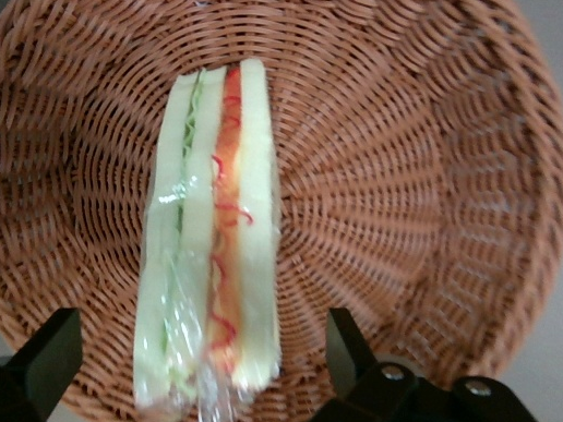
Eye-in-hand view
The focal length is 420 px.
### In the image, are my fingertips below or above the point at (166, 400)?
The fingertips appear above the point at (166, 400) in the image.

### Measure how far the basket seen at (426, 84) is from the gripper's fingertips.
Around 157 mm to the basket seen at (426, 84).

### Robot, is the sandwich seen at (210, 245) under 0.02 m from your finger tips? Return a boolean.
False

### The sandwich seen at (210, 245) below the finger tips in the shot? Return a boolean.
False.

